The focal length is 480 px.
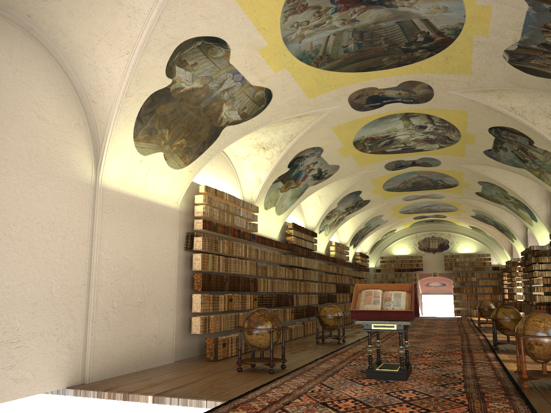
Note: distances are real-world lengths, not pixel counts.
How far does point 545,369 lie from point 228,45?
29.7 ft

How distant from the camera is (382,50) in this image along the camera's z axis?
1140 centimetres

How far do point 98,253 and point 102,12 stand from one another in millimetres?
4674

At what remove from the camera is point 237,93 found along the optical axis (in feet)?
38.9

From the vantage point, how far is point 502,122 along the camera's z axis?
14.3 m

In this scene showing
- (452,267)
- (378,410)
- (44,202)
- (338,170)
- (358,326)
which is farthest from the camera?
(452,267)

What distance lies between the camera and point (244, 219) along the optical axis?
1575cm

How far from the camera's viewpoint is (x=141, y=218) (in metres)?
11.4

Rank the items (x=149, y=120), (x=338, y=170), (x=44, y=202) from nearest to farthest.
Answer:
(x=44, y=202)
(x=149, y=120)
(x=338, y=170)

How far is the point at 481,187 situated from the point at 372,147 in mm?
7996

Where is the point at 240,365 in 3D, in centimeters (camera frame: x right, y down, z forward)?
(-79, 340, 1087)

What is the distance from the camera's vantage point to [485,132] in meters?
15.7

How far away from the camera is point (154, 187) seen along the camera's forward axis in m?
11.9

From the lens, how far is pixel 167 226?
12452mm

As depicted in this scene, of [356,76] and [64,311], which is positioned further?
[356,76]

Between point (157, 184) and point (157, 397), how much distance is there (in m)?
5.46

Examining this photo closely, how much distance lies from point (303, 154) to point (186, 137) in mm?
5975

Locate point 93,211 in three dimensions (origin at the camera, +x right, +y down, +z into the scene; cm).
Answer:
(-383, -9, 1005)

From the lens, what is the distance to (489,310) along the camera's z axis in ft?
82.4

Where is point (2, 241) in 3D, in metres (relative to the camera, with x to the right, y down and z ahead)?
(-4.56, 0.43, 7.97)

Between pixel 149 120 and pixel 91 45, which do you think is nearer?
pixel 91 45

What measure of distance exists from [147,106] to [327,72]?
473 centimetres

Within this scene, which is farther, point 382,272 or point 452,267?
point 382,272
